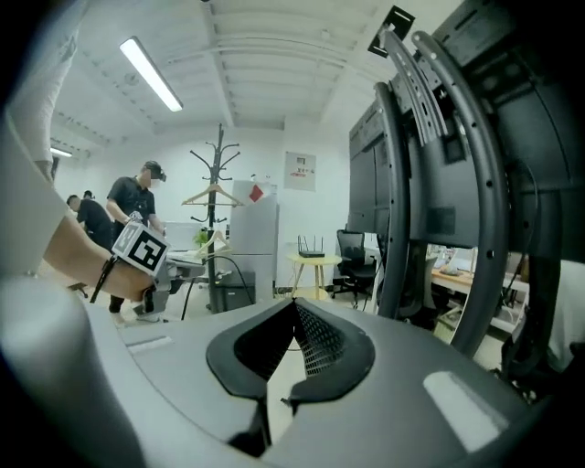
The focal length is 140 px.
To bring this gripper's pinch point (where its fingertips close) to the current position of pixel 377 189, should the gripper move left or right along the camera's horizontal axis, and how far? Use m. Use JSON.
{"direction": "right", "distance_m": 0.360}

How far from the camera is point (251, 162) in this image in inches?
78.06

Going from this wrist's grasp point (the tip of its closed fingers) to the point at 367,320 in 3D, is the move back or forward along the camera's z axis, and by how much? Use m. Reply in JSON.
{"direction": "back", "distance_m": 0.039}

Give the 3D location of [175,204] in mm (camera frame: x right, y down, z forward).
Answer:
(-2003, -473, 1894)

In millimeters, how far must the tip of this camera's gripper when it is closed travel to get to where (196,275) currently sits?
274

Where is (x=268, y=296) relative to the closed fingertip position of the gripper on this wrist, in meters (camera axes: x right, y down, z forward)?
(-0.307, 0.743, 1.498)

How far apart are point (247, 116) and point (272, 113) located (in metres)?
0.46

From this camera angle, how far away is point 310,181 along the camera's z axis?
6.478ft

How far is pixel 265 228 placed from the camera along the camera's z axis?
5.096 ft

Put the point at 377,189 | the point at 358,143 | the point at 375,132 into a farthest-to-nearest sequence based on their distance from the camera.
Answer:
the point at 358,143 → the point at 377,189 → the point at 375,132

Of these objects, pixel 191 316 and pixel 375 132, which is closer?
pixel 375 132

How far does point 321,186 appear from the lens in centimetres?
200.3

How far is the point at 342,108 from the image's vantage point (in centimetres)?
164.7

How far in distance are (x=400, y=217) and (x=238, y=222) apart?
1.47m

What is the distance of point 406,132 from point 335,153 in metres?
2.04

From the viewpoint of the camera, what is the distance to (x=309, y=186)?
6.479 ft

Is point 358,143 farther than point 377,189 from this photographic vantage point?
Yes

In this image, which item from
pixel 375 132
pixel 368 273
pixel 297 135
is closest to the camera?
pixel 375 132

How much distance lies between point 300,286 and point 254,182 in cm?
158.5

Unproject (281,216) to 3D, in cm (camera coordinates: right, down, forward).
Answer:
(-16.6, -22.7, 193.8)

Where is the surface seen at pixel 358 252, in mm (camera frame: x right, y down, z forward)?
(1036, 327, 2074)

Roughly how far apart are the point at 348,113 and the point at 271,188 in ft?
5.99

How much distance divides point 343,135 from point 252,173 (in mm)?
1716

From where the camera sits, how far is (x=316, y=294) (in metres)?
1.29

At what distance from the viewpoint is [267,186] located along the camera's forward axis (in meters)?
1.54

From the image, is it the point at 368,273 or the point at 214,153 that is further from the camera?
the point at 214,153

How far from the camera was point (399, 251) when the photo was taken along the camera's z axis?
27.0 centimetres
